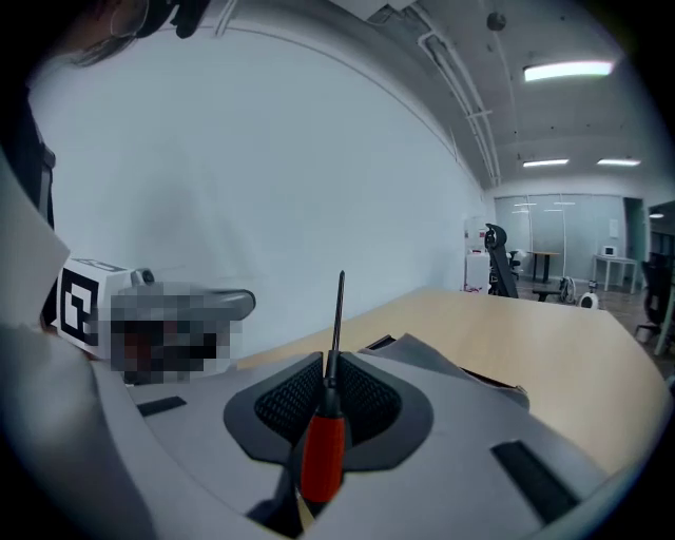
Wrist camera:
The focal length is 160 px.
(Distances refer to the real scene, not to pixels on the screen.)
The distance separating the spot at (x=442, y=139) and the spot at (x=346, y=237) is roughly 177.2 centimeters.
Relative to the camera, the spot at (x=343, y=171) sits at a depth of 54.0 centimeters.
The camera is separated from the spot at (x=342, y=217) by 55.1 centimeters.
